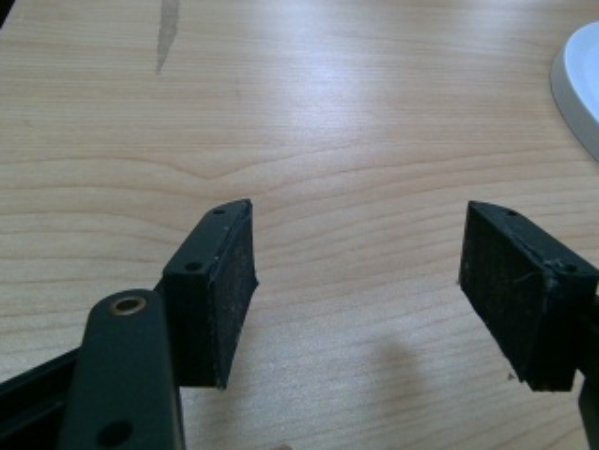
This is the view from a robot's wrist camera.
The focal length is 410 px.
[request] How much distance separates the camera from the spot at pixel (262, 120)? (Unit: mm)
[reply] around 174 millimeters
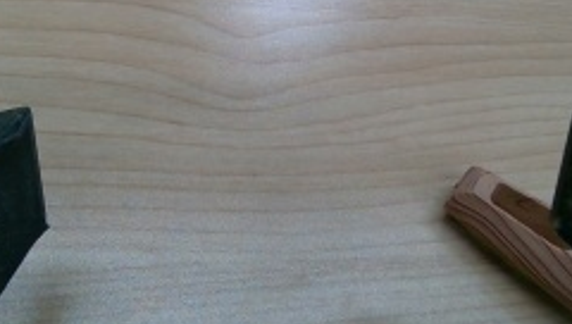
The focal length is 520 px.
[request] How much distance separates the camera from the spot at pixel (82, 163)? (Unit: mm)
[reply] around 124 millimeters
